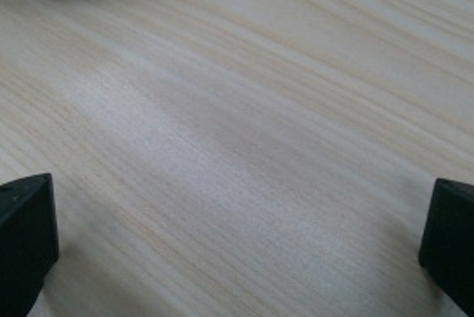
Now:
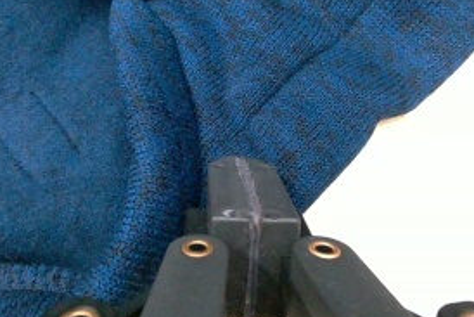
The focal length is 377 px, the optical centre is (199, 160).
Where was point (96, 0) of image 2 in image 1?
out of view
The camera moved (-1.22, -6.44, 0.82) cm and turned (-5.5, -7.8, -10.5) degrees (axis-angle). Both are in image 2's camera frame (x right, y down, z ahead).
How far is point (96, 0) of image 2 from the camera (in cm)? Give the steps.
Match in image 1: out of view, so can't triangulate
Estimated depth ~ 16.3 cm
